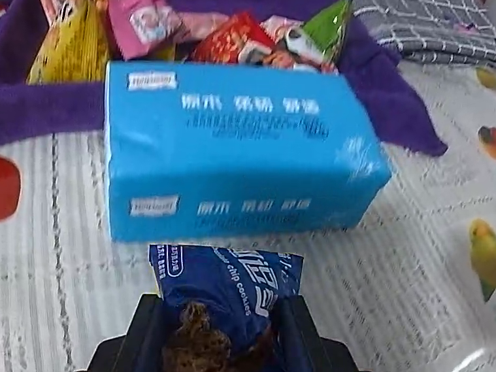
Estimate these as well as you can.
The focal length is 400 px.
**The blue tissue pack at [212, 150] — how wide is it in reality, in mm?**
The width across the blue tissue pack at [212, 150] works out to 97 mm.

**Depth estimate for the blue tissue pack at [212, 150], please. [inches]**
Relative to the camera, the blue tissue pack at [212, 150] sits at a depth of 7.4 in.

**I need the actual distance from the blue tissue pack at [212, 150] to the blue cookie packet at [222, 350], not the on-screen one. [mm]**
The Euclidean distance from the blue tissue pack at [212, 150] to the blue cookie packet at [222, 350] measures 103 mm.

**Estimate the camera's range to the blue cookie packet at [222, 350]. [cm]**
From the viewpoint of this photo, the blue cookie packet at [222, 350] is 10.8 cm away.

